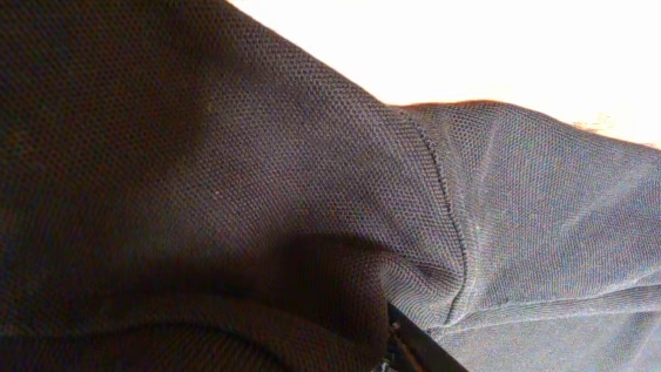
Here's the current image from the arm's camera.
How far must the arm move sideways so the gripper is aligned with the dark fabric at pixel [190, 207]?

Left by 2.2 centimetres

